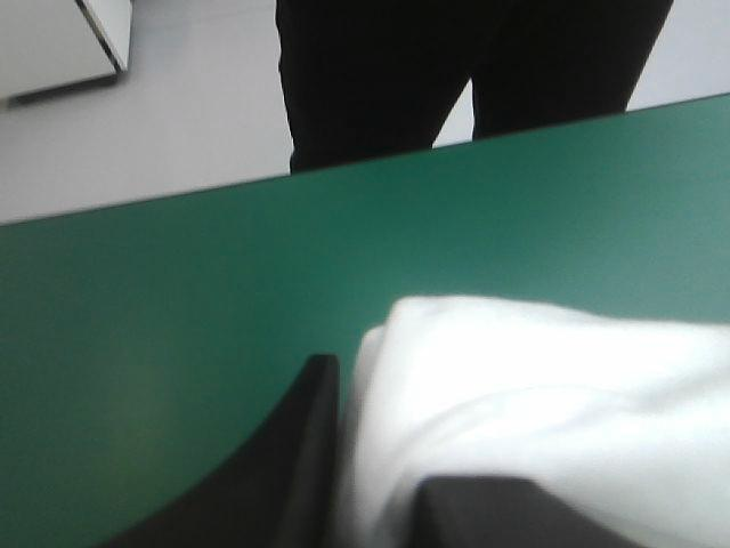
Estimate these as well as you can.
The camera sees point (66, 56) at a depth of 187 cm.
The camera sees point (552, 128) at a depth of 29 cm.
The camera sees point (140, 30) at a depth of 215 cm.
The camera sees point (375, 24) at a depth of 47 cm.
